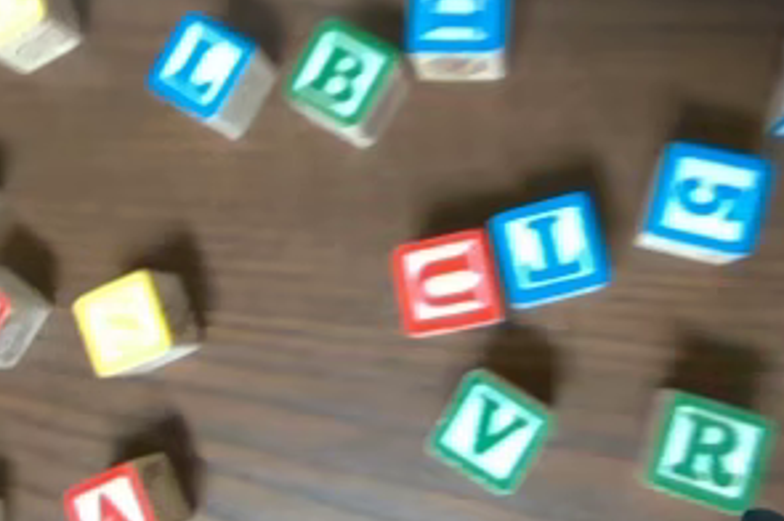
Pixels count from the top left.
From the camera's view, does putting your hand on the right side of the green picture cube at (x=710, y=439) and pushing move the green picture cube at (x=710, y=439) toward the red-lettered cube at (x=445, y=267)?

yes

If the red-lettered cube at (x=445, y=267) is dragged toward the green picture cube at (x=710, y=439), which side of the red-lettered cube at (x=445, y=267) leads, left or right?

right

